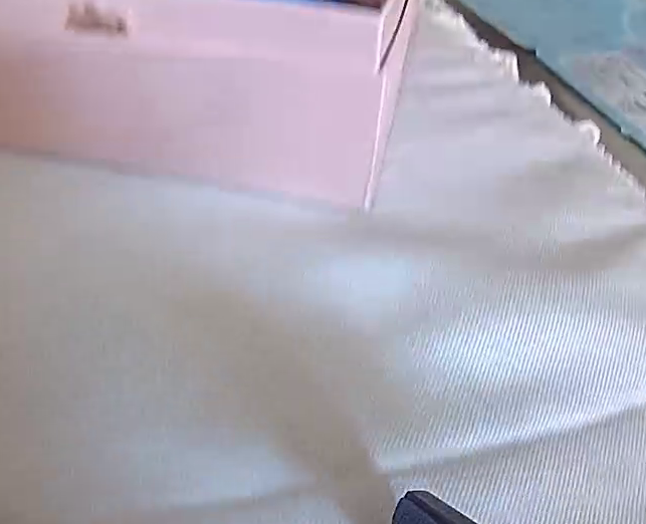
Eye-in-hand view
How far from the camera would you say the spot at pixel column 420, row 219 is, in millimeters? 240 millimeters
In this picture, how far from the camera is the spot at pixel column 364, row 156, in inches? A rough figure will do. 9 inches
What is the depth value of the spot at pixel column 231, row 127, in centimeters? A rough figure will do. 23 centimeters
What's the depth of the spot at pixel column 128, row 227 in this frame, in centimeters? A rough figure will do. 23 centimeters
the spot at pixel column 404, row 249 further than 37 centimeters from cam no
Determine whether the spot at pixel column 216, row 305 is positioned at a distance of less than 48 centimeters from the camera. yes
